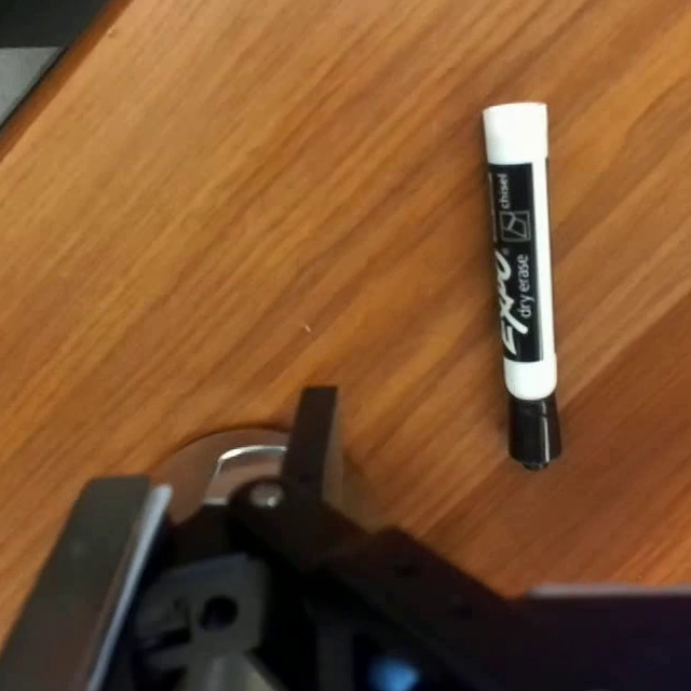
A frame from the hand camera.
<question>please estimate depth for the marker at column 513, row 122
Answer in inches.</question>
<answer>Approximately 9.2in</answer>
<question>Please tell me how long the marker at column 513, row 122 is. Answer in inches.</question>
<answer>Approximately 4.8in</answer>
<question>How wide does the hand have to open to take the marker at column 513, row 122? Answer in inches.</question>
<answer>Approximately 0.7in</answer>
